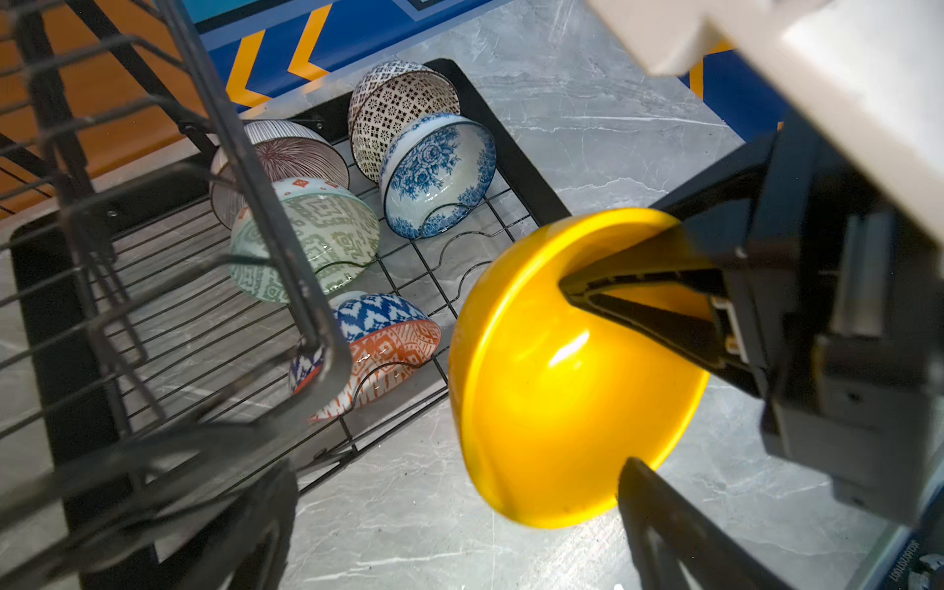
Input: From the jaws, how far left or right is the green patterned bowl at <332, 220>?
Output: 11.8 cm left
Input: With 30 cm more along my pointing direction, would I still be short of the green patterned bowl at <332, 220>?
Output: Nope
